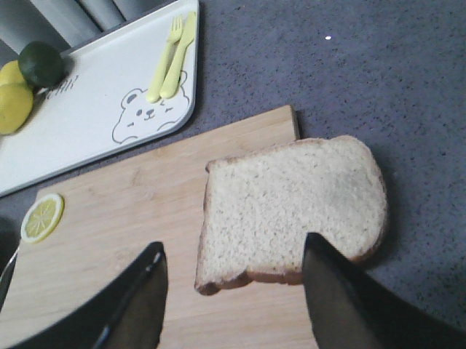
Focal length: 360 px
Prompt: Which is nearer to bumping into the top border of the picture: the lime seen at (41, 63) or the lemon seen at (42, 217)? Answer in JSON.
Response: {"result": "the lime"}

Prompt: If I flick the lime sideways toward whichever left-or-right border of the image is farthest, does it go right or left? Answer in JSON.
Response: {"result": "right"}

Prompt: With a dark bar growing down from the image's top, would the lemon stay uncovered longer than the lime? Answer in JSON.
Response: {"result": "yes"}

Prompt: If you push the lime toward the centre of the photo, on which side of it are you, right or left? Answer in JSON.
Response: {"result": "left"}

